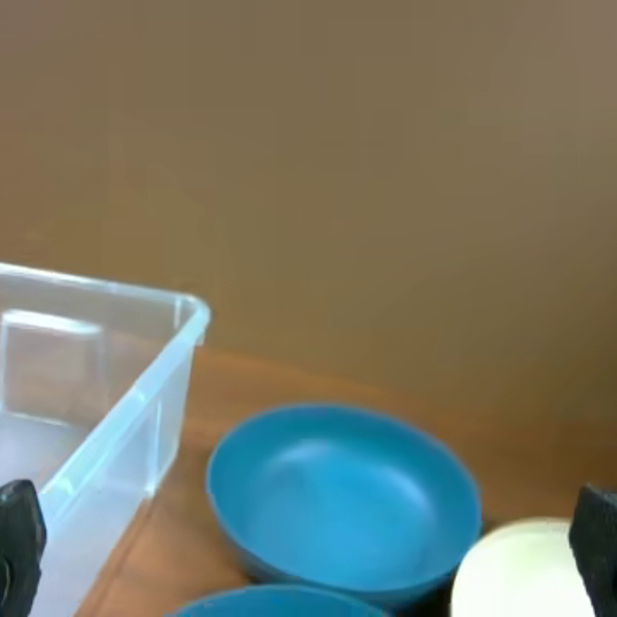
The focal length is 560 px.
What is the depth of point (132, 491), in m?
0.388
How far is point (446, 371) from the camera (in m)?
0.634
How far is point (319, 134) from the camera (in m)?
0.568
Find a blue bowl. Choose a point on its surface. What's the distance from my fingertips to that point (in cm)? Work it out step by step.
Where the fingertips would meet: at (321, 510), depth ≈ 9.5 cm
Blue bowl: at (345, 497), depth ≈ 46.0 cm
Ahead = object depth − fingertip depth = 46.0 − 9.5 = 36.5 cm
Right of the fingertips ≈ 1.9 cm
Down from the fingertips ≈ 12.4 cm
Total distance = √(ahead² + right² + down²) = √(36.5² + 1.9² + 12.4²) = 38.6 cm
